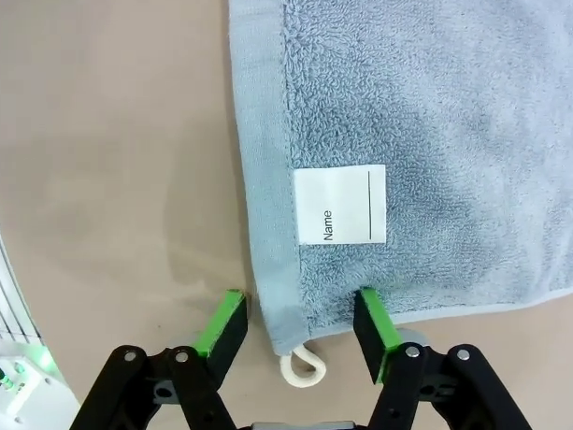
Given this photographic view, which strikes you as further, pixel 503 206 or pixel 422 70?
pixel 503 206

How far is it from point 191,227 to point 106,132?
0.051 metres

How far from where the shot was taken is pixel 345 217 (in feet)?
0.433

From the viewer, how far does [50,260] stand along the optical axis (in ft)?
0.441

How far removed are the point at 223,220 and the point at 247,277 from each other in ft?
0.090

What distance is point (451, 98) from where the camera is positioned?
0.116m

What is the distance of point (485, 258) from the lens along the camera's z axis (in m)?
0.143

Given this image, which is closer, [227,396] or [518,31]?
[518,31]

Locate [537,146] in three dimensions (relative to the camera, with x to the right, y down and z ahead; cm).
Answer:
(11.4, -3.2, 12.3)

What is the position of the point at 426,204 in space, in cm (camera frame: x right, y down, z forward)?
(5.7, -0.5, 13.1)

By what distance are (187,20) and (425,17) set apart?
0.086 meters

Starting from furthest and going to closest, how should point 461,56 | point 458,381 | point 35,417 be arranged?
point 35,417, point 461,56, point 458,381

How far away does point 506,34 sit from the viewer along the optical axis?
0.105m

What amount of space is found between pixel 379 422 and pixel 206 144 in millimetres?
104

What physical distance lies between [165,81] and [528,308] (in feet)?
0.720

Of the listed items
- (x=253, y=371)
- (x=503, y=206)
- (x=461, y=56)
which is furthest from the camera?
(x=253, y=371)

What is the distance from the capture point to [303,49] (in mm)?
108

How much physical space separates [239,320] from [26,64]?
14.1 centimetres

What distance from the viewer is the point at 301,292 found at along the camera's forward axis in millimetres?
144

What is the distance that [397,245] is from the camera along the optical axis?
137 millimetres

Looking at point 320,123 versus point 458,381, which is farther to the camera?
point 320,123

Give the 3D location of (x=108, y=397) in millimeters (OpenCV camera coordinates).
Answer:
(-48, 49, 74)

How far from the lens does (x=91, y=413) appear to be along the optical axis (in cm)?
6.7
